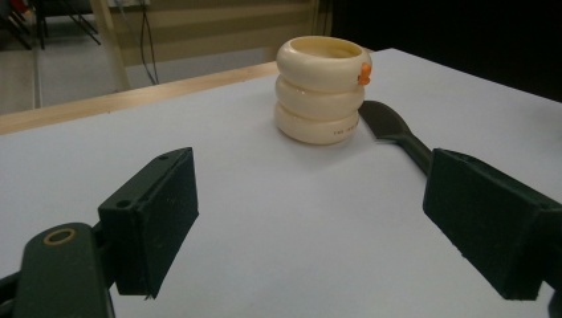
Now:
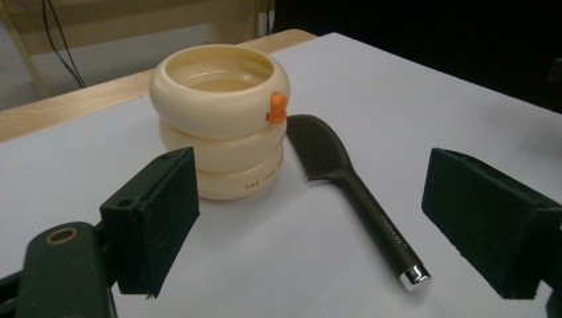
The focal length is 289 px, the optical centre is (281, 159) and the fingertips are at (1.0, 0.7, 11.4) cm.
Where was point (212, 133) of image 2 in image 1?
[319, 86]
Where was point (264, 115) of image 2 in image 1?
[356, 77]
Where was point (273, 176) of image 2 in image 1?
[351, 132]
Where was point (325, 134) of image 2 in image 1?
[389, 113]
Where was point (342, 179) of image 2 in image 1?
[404, 139]
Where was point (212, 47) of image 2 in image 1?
[314, 38]
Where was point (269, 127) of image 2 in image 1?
[356, 89]
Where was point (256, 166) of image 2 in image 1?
[343, 119]
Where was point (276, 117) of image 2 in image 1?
[363, 79]
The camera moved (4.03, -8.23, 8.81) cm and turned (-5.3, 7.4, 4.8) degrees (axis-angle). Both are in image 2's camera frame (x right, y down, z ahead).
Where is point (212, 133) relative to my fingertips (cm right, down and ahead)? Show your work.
Match in image 1: (319, 86)
Lens distortion: small
With the camera's turn undone = (319, 86) rotated by (5.3, -7.4, -4.8) degrees = (275, 56)
Shift in y = 56 - 133 = -77 px
Pixels from centre = 56 - 159 = -103 px
Depth = (focal length * move down - pixels from centre * move ahead) / shift = (289 * (-8.23) - (-103) * 8.81) / (-77) = (-2378.47 - (-907.43)) / (-77) = -1471.04 / (-77) = 19.1 cm
Right of the camera = (x - centre x) * depth / focal length = (212 - 281) * 19.1 / 289 = -4.6 cm
Down from the camera = (y - centre y) * depth / focal length = (133 - 159) * 19.1 / 289 = -1.7 cm
From the fingertips = (right, down, depth) - fingertips = (-4.6, -1.7, 19.1) - (1.0, 0.7, 11.4) = (-5.6, -2.4, 7.7) cm
Between the fingers? no
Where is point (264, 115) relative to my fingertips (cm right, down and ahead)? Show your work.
Match in image 1: (356, 77)
Lens distortion: small
With the camera's turn undone = (356, 77) rotated by (5.3, -7.4, -4.8) degrees = (311, 45)
Shift in y = 45 - 115 = -70 px
Pixels from centre = 45 - 159 = -114 px
Depth = (focal length * move down - pixels from centre * move ahead) / shift = (289 * (-8.23) - (-114) * 8.81) / (-70) = (-2378.47 - (-1004.34)) / (-70) = -1374.13 / (-70) = 19.6 cm
Right of the camera = (x - centre x) * depth / focal length = (264 - 281) * 19.6 / 289 = -1.2 cm
Down from the camera = (y - centre y) * depth / focal length = (115 - 159) * 19.6 / 289 = -3.0 cm
From the fingertips = (right, down, depth) - fingertips = (-1.2, -3.0, 19.6) - (1.0, 0.7, 11.4) = (-2.2, -3.7, 8.2) cm
Between the fingers? no
